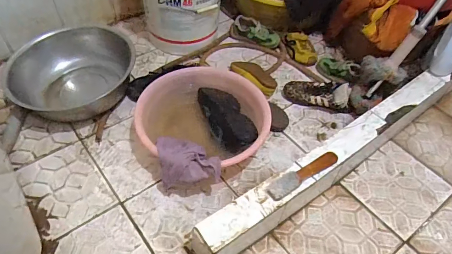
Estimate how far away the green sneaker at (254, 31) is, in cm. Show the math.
Opposite edges: (234, 21), (280, 42)
Actual size across the line of sight ≈ 19.1 cm
Size in the image = sqrt((280 - 234)^2 + (42 - 21)^2) = 51 px
Focal length ≈ 350 px
Depth = focal length * actual size / size in the image = 350 * 19.1 / 51 = 131.1 cm
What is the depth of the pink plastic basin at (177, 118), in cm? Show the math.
Opposite edges: (133, 116), (271, 116)
Actual size across the line of sight ≈ 39.2 cm
Size in the image = 271 - 133 = 138 px
Depth = focal length * actual size / size in the image = 350 * 39.2 / 138 = 99.4 cm
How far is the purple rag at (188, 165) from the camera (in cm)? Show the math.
Opposite edges: (158, 160), (221, 161)
Actual size across the line of sight ≈ 16.0 cm
Size in the image = sqrt((221 - 158)^2 + (161 - 160)^2) = 63 px
Depth = focal length * actual size / size in the image = 350 * 16.0 / 63 = 88.9 cm
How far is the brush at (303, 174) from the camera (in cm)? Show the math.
Opposite edges: (269, 195), (334, 152)
Actual size across the line of sight ≈ 18.3 cm
Size in the image = sqrt((334 - 269)^2 + (195 - 152)^2) = 78 px
Depth = focal length * actual size / size in the image = 350 * 18.3 / 78 = 82.1 cm
